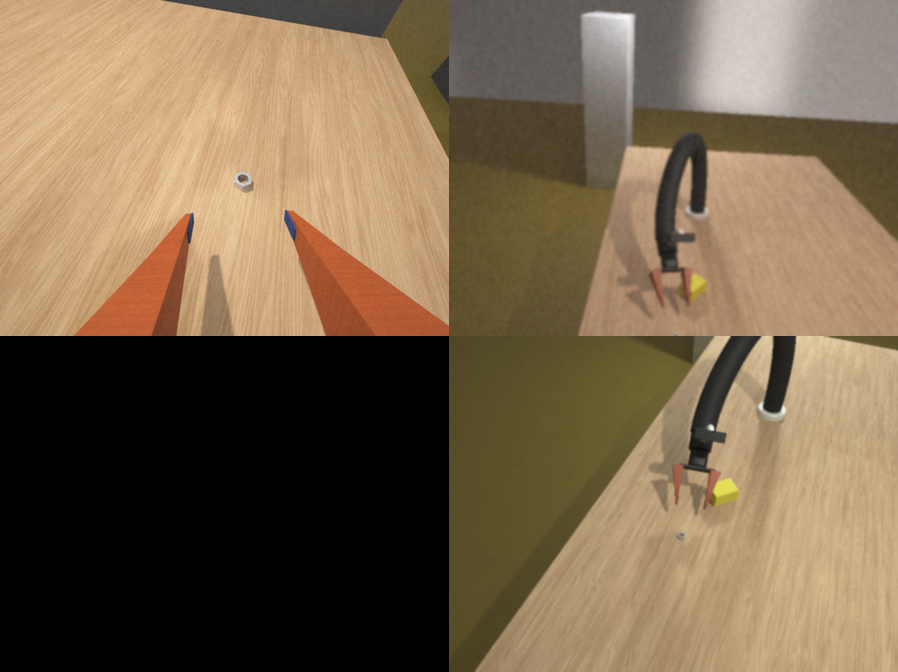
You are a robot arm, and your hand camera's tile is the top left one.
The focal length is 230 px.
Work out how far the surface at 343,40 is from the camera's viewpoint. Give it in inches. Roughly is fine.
18
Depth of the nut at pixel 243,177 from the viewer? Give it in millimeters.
228
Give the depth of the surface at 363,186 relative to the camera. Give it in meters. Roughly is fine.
0.24
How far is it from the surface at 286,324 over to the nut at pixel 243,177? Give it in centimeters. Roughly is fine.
12
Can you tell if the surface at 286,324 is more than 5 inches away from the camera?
yes
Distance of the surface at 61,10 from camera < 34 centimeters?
no
